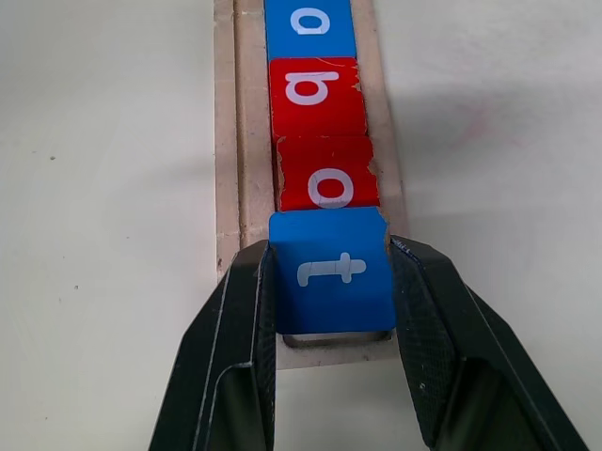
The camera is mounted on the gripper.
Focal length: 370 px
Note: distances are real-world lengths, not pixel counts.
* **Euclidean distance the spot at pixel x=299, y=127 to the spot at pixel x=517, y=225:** 97 millimeters
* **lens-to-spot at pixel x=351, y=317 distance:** 93 millimeters
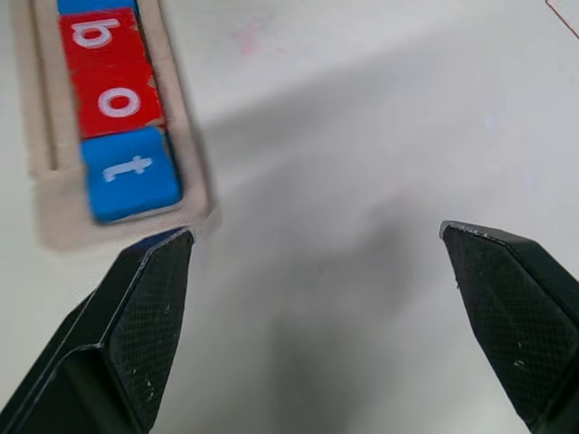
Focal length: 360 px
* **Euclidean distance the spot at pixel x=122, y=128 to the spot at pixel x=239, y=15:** 98 millimeters
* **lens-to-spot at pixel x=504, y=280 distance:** 74 millimeters
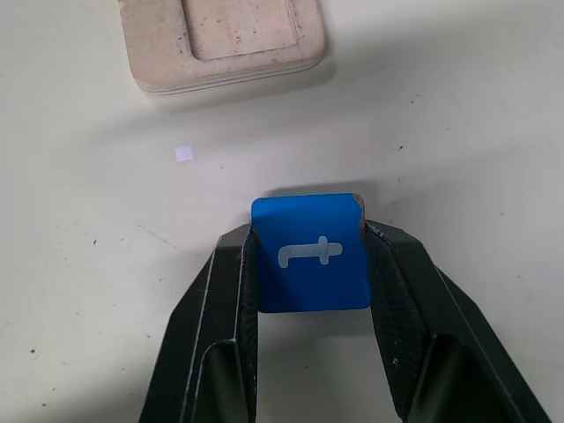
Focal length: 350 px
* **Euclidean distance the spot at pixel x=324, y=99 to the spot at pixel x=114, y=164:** 77 millimeters
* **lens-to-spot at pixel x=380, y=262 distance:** 81 millimeters
